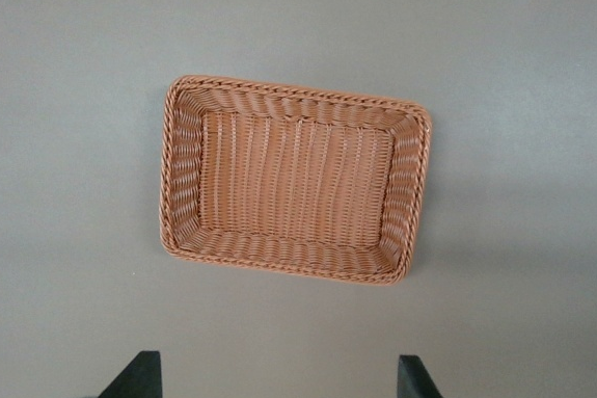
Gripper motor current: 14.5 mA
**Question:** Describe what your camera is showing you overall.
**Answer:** An empty, brown woven rectangular basket sits slightly tilted on a plain grey surface, seen from above. The dark tips of my gripper show at the bottom edge of the view, and nothing else is on the surface.

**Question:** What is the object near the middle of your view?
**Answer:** A woven basket

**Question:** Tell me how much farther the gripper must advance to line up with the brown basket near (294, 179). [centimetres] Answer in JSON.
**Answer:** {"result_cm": 43.1}

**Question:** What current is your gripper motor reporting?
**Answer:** My gripper motor is reporting a current of 14.5 mA.

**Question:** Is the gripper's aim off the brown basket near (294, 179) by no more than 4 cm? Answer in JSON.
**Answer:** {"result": false}

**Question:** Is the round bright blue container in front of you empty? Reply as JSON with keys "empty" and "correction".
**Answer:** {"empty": true, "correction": "The container is rectangular and brown, not round and bright blue."}

